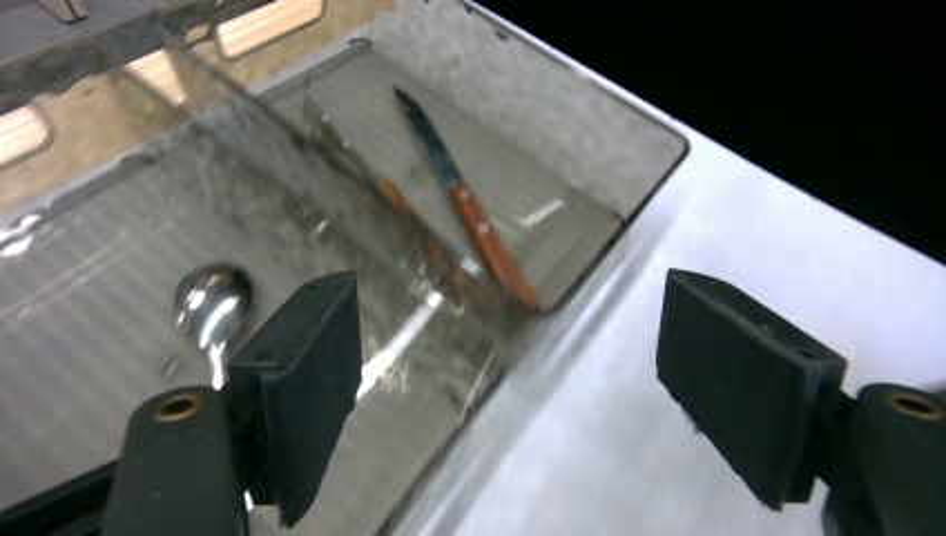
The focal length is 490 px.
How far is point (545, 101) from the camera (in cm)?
31.4
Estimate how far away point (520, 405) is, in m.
0.252
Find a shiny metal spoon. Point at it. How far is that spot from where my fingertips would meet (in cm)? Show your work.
Where the fingertips would meet: at (514, 300), depth ≈ 11.4 cm
Shiny metal spoon: at (215, 289), depth ≈ 24.9 cm
Forward = object depth - fingertip depth = 24.9 - 11.4 = 13.5 cm
Right of the fingertips ≈ -14.3 cm
Down from the fingertips ≈ 0.3 cm
Total distance = sqrt(forward^2 + right^2 + down^2) = sqrt(13.5^2 + (-14.3)^2 + 0.3^2) = 19.7 cm
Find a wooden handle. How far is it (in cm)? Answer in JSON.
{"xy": [494, 253], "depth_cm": 28.8}
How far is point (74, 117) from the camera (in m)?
0.256
